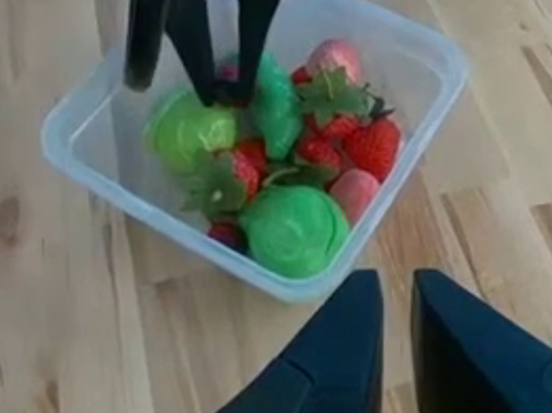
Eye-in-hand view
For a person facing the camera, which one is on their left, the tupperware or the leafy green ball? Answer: the tupperware
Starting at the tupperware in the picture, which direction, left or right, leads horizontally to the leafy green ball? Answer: left
